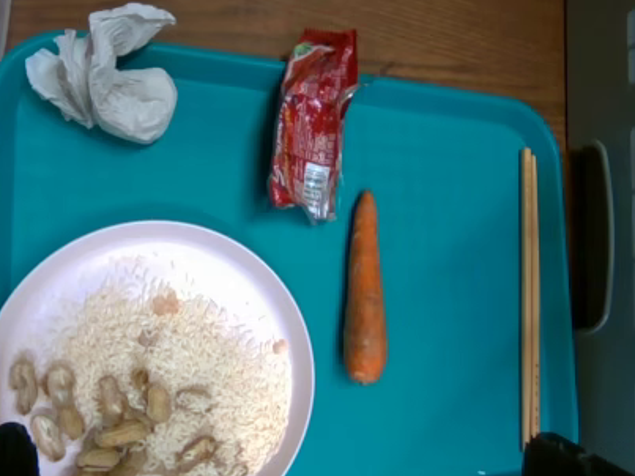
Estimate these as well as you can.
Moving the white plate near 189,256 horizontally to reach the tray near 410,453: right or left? Right.
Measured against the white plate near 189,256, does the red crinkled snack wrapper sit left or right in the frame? Right.
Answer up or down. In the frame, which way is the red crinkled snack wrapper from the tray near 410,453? Up.
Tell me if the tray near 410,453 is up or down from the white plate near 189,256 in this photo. Down.
